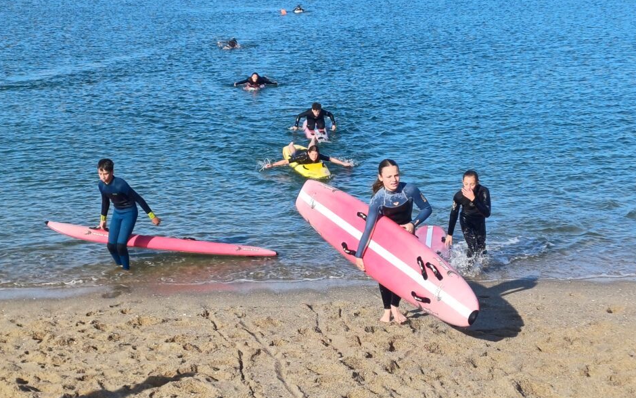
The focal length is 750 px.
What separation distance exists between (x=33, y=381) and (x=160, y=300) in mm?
3142

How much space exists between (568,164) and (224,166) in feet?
27.5

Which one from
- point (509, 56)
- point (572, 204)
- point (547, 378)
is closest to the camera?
point (547, 378)

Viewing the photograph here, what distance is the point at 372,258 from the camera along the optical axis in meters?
9.22

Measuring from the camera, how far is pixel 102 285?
451 inches

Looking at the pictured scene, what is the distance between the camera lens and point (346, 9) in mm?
57839

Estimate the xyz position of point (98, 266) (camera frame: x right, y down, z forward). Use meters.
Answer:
(-3.56, 1.09, 12.15)

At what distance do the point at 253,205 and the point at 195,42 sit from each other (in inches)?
1004

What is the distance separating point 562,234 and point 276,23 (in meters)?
36.8

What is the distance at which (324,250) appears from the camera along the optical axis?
510 inches

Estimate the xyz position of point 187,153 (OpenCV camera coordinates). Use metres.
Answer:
(-3.41, -1.17, 19.52)

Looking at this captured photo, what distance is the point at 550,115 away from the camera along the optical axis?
2338cm

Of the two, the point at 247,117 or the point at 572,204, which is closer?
the point at 572,204

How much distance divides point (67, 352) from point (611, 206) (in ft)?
36.9

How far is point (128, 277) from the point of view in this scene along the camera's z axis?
11.7m

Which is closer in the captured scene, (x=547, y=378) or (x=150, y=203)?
(x=547, y=378)

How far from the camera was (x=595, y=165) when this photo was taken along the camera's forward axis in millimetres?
18201

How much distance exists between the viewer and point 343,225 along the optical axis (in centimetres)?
1017

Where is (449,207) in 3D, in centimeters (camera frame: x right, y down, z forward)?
(271, 17, 1554)

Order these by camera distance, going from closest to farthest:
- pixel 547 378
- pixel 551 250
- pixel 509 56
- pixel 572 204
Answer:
pixel 547 378
pixel 551 250
pixel 572 204
pixel 509 56

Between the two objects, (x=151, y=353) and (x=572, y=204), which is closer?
(x=151, y=353)

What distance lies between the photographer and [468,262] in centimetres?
1169

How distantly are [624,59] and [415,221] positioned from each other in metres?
27.2
